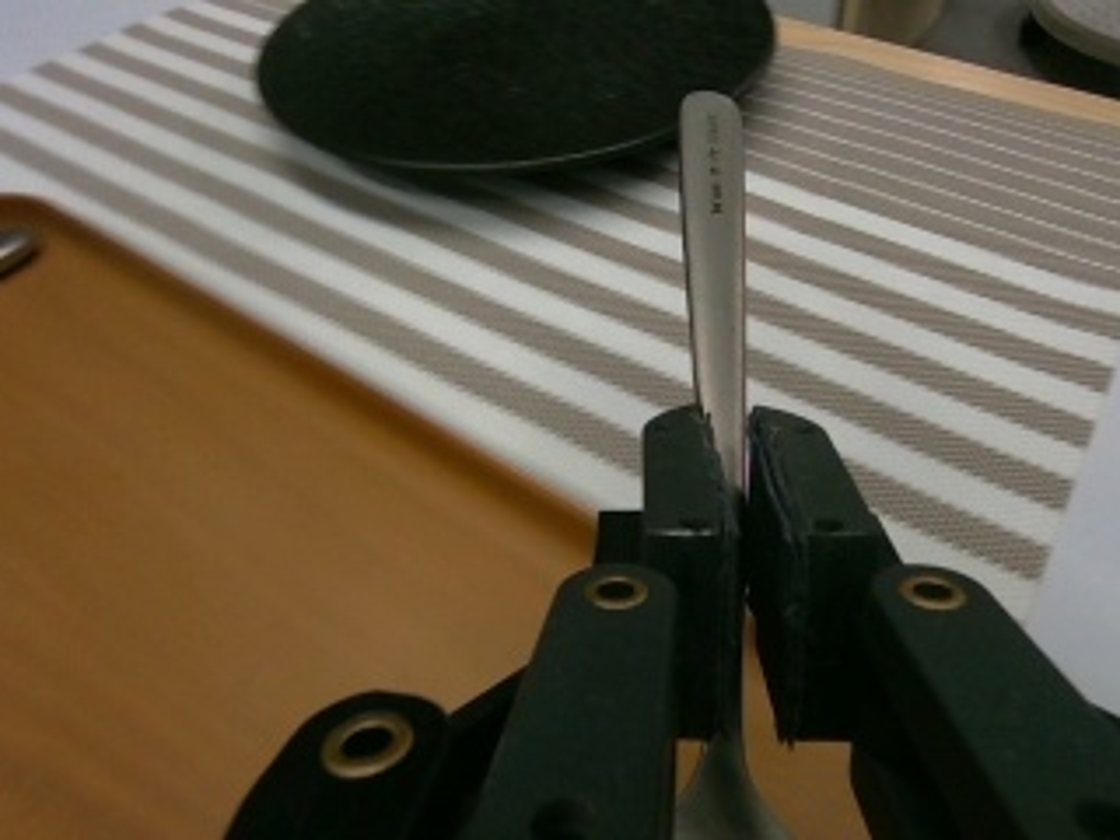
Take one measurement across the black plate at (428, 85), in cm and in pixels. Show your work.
Physical size ≈ 18.3 cm
Opposite edges: (260, 87), (747, 87)
Apparent size = 747 - 260 = 487 px
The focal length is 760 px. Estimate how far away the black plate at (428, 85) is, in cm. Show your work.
Distance from the camera = focal length · physical size / apparent size = 760 · 18.3 / 487 = 28.6 cm
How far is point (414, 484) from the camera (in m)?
0.19
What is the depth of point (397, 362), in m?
0.22
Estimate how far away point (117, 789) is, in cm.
14.2
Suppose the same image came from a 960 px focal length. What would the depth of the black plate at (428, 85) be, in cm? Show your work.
Distance from the camera = focal length · physical size / apparent size = 960 · 18.3 / 487 = 36.1 cm
